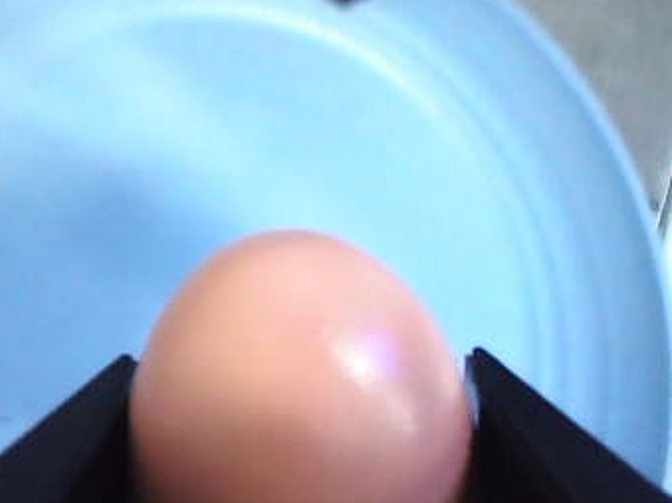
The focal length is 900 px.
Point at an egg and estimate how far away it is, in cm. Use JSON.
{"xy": [302, 418], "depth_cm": 9.3}
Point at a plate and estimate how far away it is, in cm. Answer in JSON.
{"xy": [96, 80], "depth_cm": 22.8}
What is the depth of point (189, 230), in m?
0.229
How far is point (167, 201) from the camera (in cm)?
23.0
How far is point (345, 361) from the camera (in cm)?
9.8
